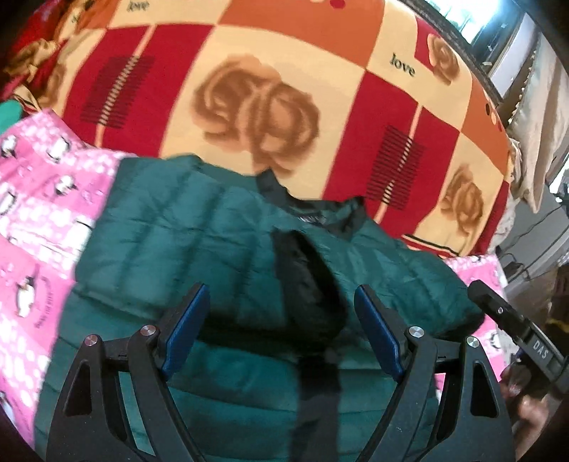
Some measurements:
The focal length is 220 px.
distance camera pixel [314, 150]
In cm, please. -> I'd say 31 centimeters.
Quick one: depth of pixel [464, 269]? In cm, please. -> I'd say 38 centimeters.
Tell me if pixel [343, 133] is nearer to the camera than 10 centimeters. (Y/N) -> N
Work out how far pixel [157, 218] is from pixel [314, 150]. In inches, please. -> roughly 9 inches
